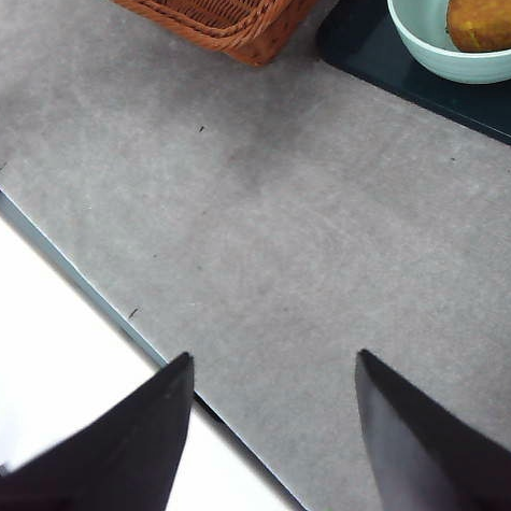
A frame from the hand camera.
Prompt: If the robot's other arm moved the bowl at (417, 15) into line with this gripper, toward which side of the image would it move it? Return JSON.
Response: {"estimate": "left"}

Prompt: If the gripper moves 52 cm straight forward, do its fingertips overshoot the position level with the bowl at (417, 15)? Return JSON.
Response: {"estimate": true}

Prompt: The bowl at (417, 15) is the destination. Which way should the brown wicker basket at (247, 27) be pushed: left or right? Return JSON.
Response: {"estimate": "right"}

